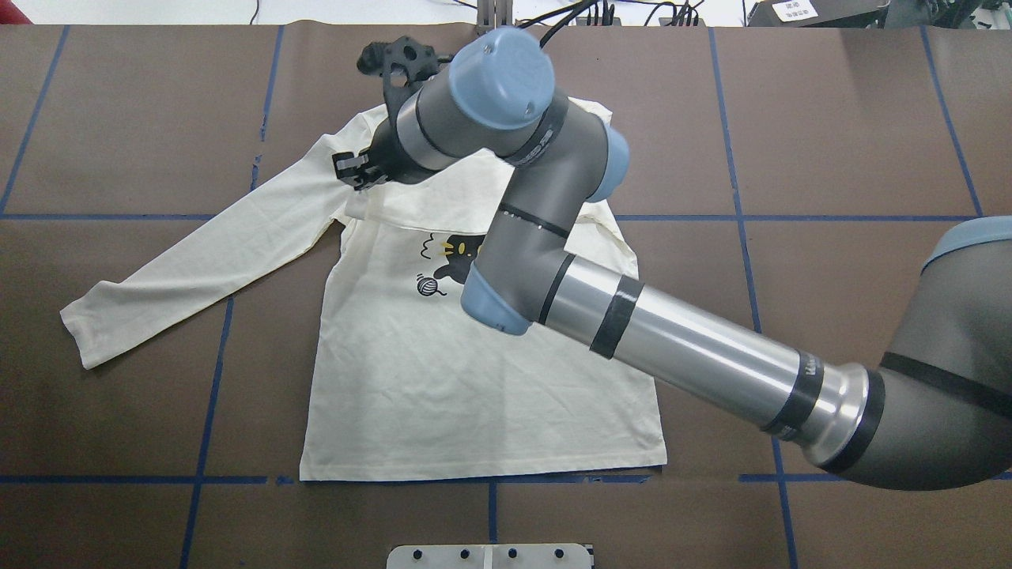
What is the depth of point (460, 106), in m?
0.449
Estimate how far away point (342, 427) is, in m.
0.779
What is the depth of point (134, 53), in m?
1.007
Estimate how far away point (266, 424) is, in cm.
78.1
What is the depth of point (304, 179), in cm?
91.2
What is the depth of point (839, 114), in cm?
98.0
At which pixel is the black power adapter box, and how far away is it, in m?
(764, 13), 1.119 m
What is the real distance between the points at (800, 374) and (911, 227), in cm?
62.2
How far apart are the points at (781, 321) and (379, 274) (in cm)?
62.0
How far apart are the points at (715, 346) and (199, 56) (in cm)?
103.3
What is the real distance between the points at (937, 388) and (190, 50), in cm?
120.8
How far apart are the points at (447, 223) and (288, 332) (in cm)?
28.8
